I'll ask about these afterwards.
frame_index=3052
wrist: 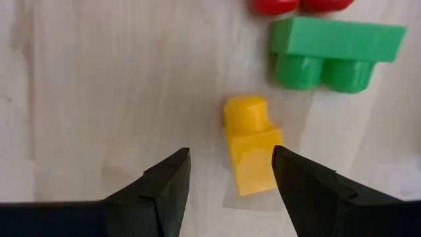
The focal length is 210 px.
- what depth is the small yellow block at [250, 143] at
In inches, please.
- about 5.2 inches
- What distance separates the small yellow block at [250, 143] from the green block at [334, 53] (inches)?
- about 2.8 inches
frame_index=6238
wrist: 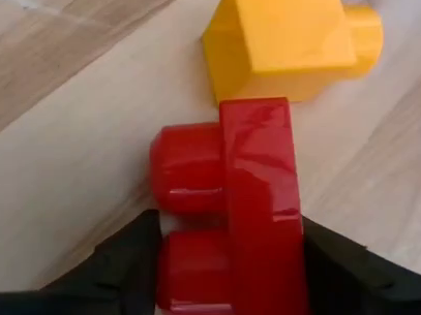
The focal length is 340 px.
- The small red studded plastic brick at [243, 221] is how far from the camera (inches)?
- about 3.4 inches
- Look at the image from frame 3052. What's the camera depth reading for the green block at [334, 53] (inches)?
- about 4.8 inches
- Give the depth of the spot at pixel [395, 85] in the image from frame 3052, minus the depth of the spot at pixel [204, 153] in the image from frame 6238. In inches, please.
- 2.6 inches
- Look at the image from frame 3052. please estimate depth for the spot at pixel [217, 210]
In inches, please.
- about 6.8 inches
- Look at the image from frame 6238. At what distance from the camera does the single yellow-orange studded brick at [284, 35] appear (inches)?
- about 3.8 inches
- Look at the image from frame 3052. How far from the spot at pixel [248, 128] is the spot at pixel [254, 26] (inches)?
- about 2.7 inches
